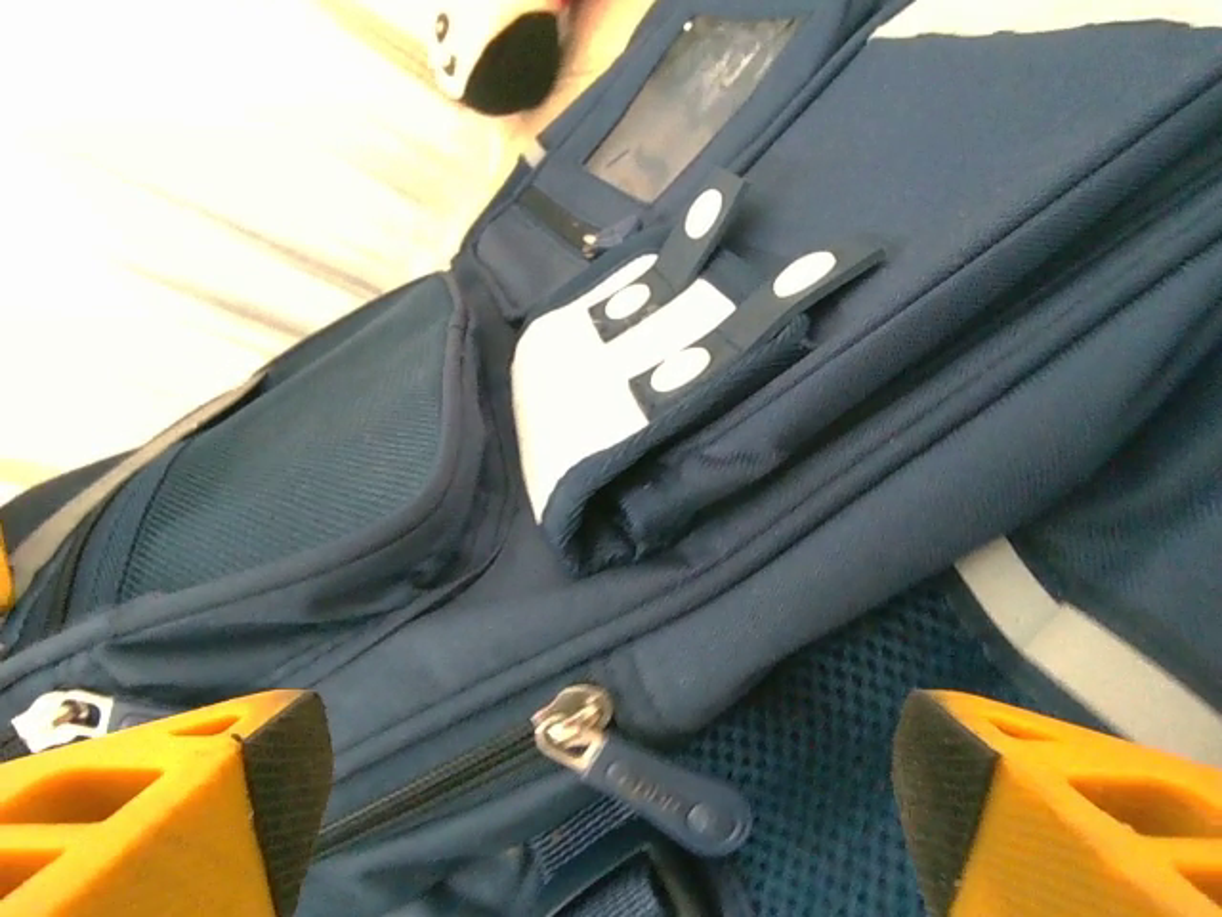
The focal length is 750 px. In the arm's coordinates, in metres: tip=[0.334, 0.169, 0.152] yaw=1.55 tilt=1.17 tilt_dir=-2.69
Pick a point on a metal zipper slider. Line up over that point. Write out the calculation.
Metal zipper slider: at (701, 812)
Spot straight below the gripper: (889, 764)
Gap right in the image ≈ -0.020 m
Gap up in the image ≈ -0.008 m
Image right, in the arm's axes = (cos(yaw), sin(yaw)) = (cos(1.55), sin(1.55)) = (0.021, 1.000)
Image up, in the arm's axes = (-sin(yaw), cos(yaw)) = (-1.000, 0.021)
Move = gap right * image right + gap up * image up = -0.020 * (0.021, 1.000) + (-0.008) * (-1.000, 0.021) = (0.008, -0.020) m
Target = tip + move = (0.334, 0.169) + (0.008, -0.020) = (0.342, 0.149) m
Length of the move = sqrt(0.008^2 + (-0.020)^2) = 0.022 m
Already lined up (within 0.02 m)? 0.022 >= 0.02, so no
